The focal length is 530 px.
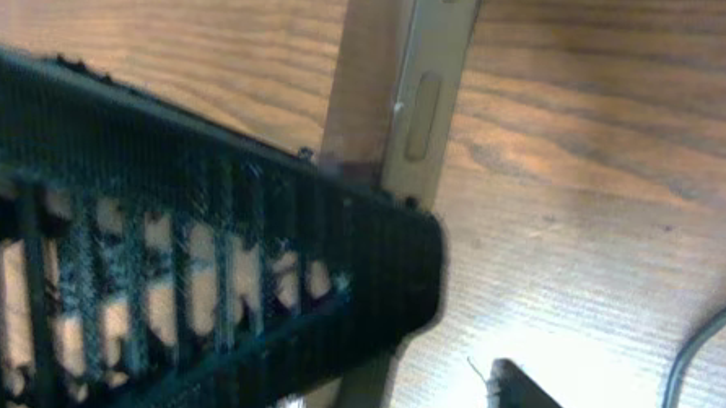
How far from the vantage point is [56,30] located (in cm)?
55.2

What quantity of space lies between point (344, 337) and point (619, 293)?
0.649ft

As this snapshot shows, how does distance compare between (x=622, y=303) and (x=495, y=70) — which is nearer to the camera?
(x=622, y=303)

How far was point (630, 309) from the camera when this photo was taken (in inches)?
8.70

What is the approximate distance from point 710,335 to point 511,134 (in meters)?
0.119

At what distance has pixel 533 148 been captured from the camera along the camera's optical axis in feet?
0.818

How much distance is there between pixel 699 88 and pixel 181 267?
8.85 inches

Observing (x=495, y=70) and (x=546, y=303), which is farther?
(x=495, y=70)

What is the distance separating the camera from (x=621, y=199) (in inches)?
8.87

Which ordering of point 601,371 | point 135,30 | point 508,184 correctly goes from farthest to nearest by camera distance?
point 135,30
point 508,184
point 601,371

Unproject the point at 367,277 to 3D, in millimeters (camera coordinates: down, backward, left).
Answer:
(9, -62, 0)

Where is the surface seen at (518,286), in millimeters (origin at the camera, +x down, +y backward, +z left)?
(40, -250, -74)

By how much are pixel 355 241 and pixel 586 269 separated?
0.200 m

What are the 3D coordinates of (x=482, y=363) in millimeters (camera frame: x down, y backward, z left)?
(79, -259, -59)

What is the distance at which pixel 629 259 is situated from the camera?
22.2cm

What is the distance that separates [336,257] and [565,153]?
20.6 centimetres

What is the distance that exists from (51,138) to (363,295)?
3.6cm

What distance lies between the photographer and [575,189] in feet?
0.778

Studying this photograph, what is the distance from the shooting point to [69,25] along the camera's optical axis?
0.535m

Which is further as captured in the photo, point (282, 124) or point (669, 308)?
point (282, 124)

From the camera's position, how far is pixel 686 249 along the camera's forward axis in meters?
0.210

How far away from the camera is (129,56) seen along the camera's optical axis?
0.466 m

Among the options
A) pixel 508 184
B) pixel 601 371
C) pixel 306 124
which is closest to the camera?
pixel 601 371
